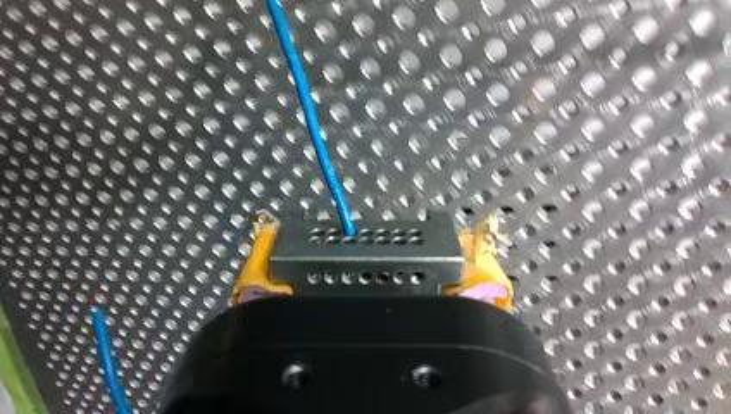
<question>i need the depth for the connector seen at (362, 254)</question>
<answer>0.111 meters</answer>
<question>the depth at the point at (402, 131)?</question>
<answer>0.263 meters</answer>
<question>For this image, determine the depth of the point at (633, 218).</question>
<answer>0.242 meters</answer>
